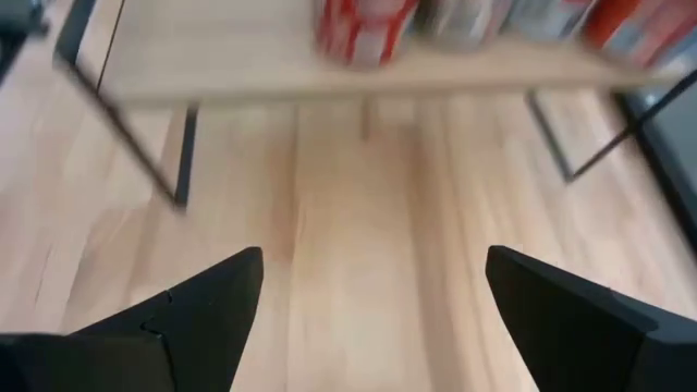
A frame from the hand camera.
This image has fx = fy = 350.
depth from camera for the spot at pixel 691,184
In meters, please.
0.354
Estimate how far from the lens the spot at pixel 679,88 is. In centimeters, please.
25.7
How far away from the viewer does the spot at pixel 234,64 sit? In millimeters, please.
225
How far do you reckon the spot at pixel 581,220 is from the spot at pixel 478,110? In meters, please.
0.161
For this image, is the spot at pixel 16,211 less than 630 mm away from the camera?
Yes
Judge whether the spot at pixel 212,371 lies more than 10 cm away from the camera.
No
